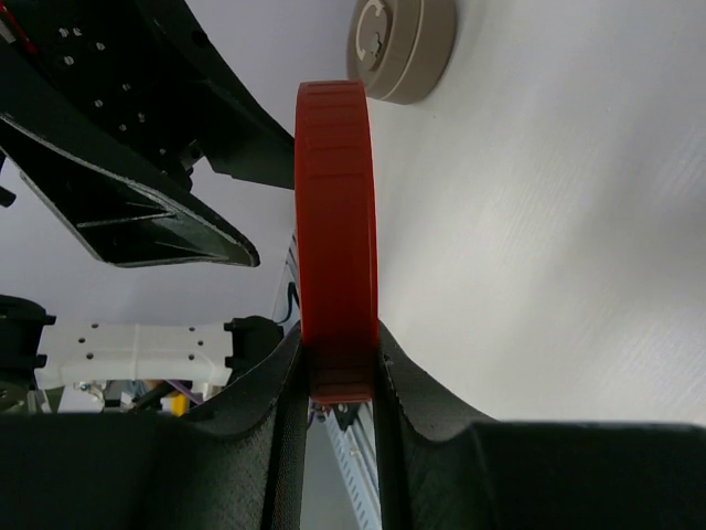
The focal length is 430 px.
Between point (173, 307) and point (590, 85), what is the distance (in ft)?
2.554

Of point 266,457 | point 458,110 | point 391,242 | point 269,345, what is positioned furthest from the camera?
point 269,345

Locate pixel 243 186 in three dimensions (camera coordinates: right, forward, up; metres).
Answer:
(-0.191, 0.755, 0.144)

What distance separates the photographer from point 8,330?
1.387 feet

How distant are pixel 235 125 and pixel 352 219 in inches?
4.18

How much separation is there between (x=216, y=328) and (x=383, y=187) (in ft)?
0.867

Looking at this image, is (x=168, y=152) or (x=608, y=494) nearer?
(x=608, y=494)

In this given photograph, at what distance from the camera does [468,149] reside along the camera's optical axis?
0.370 meters

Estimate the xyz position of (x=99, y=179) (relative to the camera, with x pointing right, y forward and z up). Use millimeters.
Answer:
(-102, 173, 36)

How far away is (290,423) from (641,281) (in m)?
0.217

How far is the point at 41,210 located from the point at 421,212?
0.597 meters

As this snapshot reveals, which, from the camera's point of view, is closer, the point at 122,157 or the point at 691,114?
the point at 122,157

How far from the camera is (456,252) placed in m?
0.375

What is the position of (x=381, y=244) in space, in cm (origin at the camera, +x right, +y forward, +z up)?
(3.3, 50.7, 2.8)

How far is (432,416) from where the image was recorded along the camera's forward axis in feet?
0.239

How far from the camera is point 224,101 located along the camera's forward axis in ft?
0.591

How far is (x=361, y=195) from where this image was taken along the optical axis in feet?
0.357

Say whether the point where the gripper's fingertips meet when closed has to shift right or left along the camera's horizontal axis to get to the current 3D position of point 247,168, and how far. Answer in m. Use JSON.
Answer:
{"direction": "left", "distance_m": 0.046}

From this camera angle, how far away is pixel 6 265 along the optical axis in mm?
689

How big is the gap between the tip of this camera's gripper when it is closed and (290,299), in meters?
0.687

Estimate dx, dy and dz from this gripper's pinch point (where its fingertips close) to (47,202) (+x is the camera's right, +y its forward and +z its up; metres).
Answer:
(-0.116, 0.019, 0.046)

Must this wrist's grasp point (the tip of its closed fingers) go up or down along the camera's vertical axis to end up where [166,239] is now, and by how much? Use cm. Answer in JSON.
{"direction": "up", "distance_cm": 3.2}

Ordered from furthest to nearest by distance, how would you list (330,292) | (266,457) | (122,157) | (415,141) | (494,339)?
(415,141), (494,339), (122,157), (330,292), (266,457)

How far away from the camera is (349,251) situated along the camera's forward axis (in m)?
0.109

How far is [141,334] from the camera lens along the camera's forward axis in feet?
1.595

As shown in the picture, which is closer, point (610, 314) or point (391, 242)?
point (610, 314)

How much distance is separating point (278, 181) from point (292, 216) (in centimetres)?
62.9
